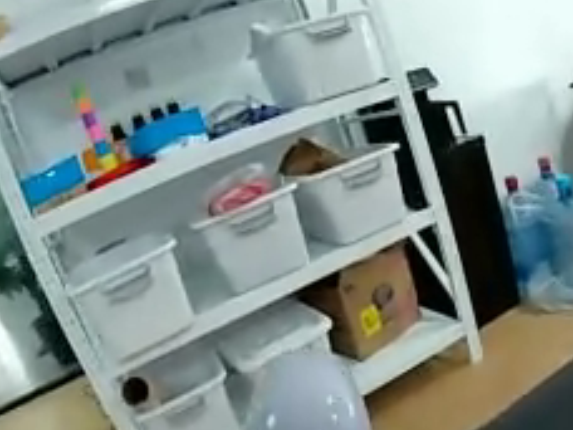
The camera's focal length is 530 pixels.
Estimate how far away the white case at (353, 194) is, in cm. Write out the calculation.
Physical size ≈ 21.7 cm
Edges: (342, 165), (368, 234)
Size in the image = √((368 - 342)² + (234 - 165)²) = 74 px
Distance = focal length · physical size / size in the image = 530 · 21.7 / 74 = 155.4 cm
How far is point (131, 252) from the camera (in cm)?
136.0
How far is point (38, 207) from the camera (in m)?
1.248
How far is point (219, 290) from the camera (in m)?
1.498
